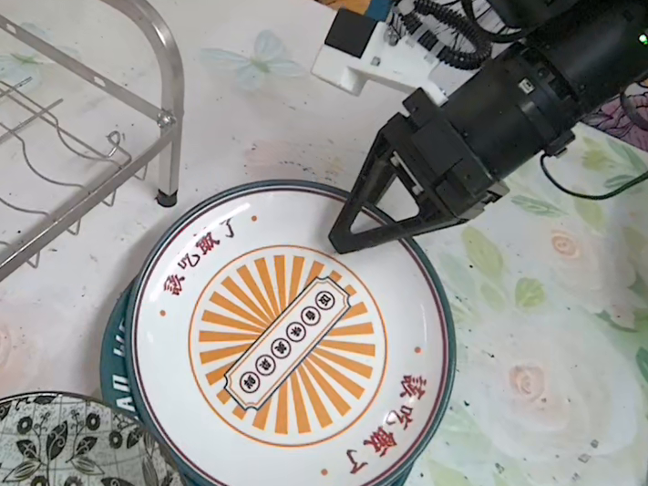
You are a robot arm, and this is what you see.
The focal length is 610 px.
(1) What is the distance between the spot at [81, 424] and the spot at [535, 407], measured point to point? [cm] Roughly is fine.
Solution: 31
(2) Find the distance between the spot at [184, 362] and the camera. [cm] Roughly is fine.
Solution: 38
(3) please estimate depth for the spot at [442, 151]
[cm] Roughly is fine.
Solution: 37
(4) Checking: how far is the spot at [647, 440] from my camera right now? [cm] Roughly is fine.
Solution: 47
